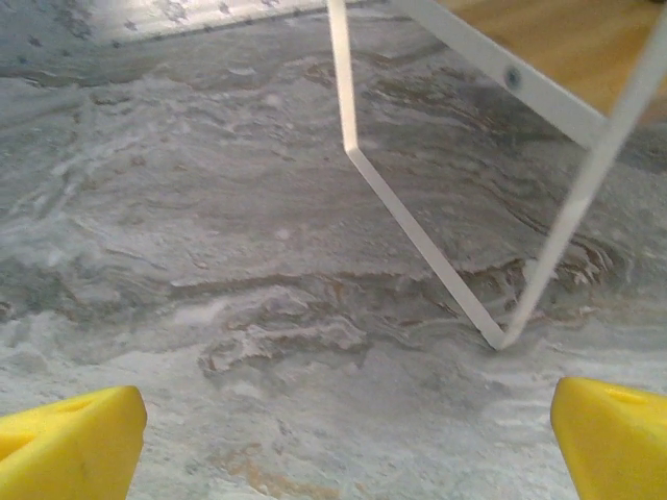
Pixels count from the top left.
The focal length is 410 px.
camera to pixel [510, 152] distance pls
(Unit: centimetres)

33.9

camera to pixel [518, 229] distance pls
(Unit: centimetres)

29.3

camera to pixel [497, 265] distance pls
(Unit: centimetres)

27.8

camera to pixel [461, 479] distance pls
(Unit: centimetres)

20.6

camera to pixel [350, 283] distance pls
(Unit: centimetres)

27.8

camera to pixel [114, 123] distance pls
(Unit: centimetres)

40.8

